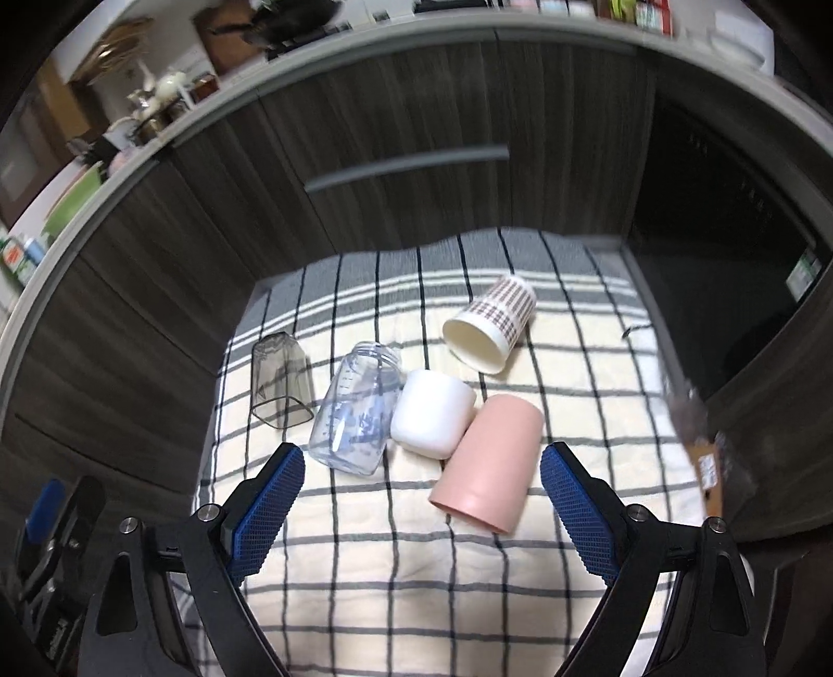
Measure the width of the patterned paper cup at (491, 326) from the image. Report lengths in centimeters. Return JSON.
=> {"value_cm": 6.2}
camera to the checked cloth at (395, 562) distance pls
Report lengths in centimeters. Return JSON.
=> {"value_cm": 25.7}
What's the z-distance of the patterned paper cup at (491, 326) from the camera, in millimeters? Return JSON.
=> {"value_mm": 292}
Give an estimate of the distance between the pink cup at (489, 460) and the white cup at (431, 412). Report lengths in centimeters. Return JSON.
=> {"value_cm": 6.5}
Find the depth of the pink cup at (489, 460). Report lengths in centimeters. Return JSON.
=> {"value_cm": 23.0}
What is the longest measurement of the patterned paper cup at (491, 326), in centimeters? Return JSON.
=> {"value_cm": 10.9}
